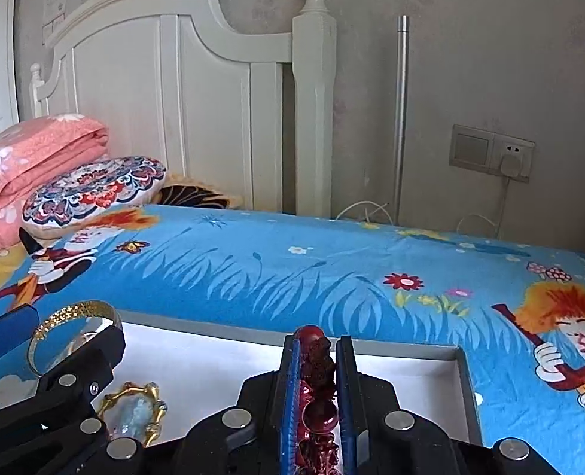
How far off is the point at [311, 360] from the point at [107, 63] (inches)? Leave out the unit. 51.4
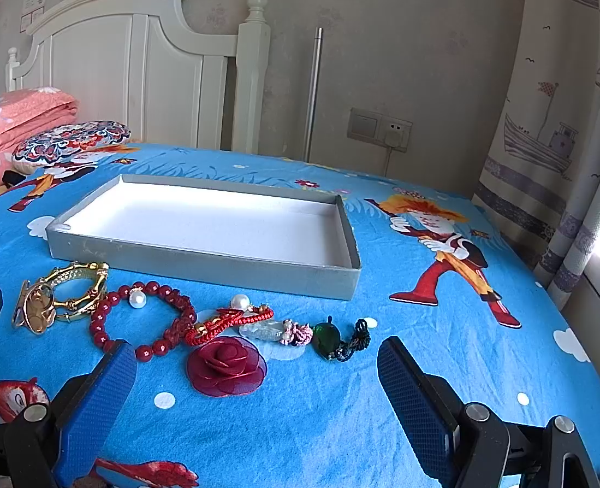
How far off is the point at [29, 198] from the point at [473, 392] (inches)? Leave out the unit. 23.0
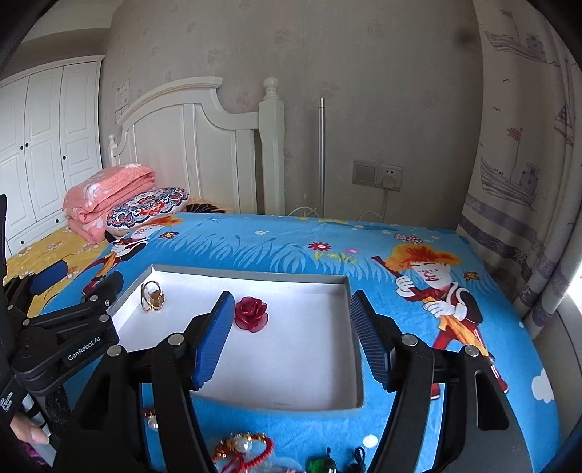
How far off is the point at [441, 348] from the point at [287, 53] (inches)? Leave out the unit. 38.1
